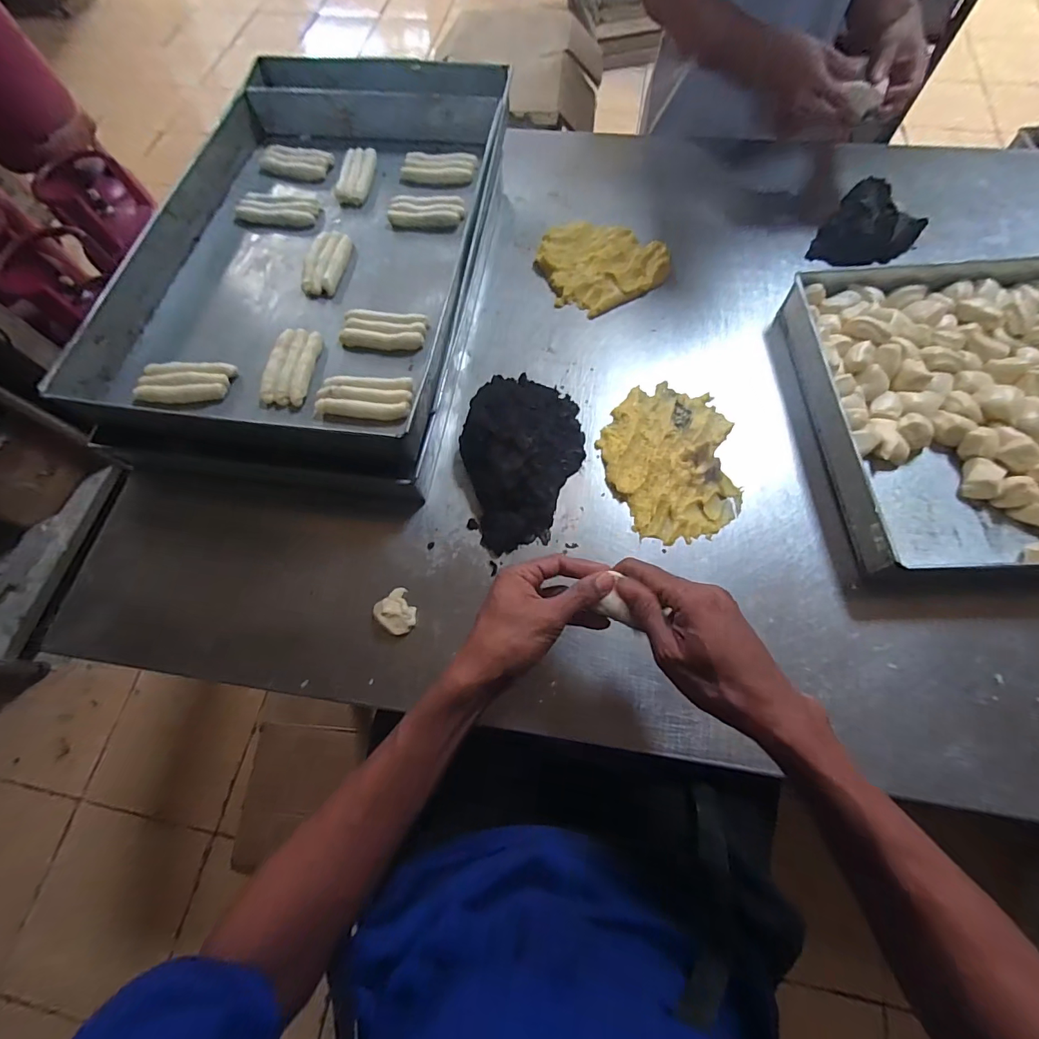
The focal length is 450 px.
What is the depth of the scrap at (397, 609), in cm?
48.8
